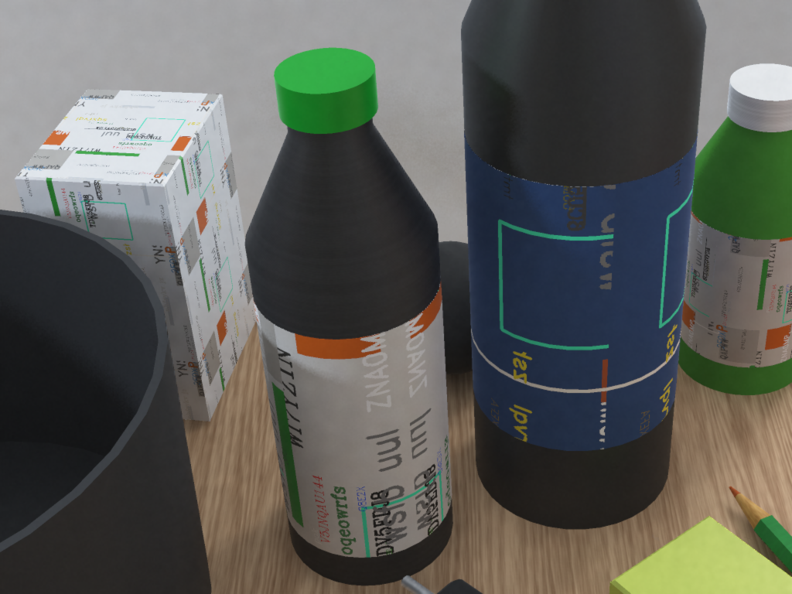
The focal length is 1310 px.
### If I'm looking through this camera, how far away is the bottle at pixel (742, 242)?
50.0 cm.

### If I'm looking through this camera, how far away is point (39, 380)?
52.0 cm.

### If I'm looking through this camera, how far away is the box at pixel (159, 217)?
49.0 cm.

### If I'm looking through this camera, how far away is point (403, 330)?
41.1 cm.

### If I'm looking through this camera, how far away is point (53, 320)?
49.8 cm.

